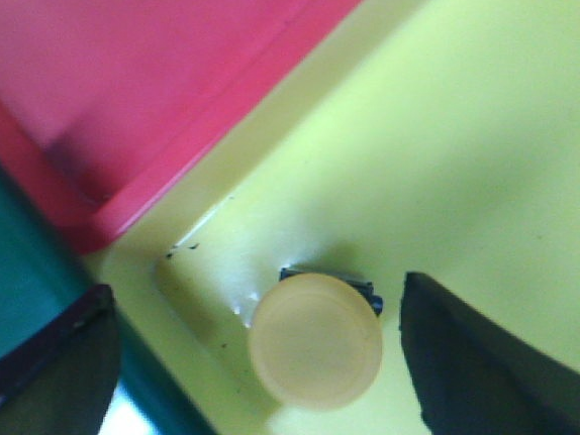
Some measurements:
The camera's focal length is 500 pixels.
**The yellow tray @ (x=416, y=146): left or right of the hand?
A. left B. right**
B. right

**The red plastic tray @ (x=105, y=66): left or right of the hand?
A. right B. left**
B. left

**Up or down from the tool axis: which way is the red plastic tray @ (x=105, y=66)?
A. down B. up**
B. up

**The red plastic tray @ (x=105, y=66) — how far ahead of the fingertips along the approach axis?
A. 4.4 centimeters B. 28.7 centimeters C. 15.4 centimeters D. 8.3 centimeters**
C. 15.4 centimeters

